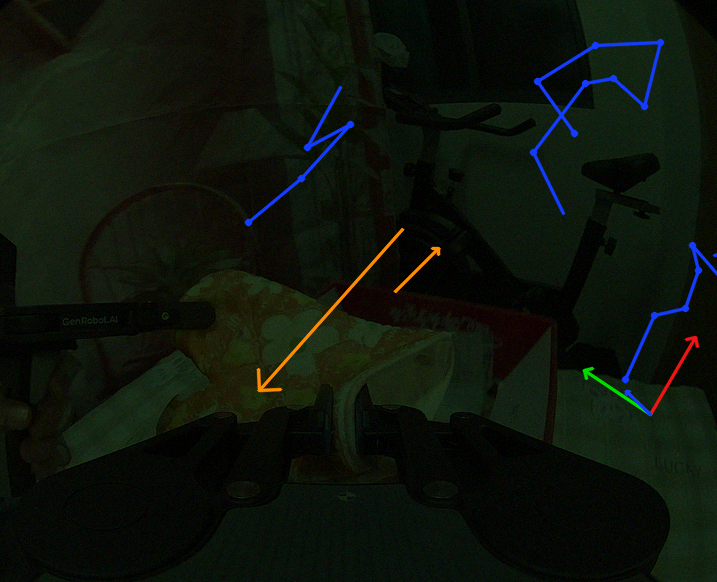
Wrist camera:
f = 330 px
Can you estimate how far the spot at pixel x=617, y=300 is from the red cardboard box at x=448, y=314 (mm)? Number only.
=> 1044
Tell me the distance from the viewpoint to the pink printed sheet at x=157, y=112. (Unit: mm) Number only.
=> 485
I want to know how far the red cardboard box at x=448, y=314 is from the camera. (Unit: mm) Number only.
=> 405
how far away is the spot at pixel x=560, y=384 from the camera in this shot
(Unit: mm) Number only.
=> 415
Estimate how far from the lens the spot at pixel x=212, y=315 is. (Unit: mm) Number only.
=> 209
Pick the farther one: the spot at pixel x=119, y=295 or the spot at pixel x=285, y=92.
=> spot at pixel x=285, y=92
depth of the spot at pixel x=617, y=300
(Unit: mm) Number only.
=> 939
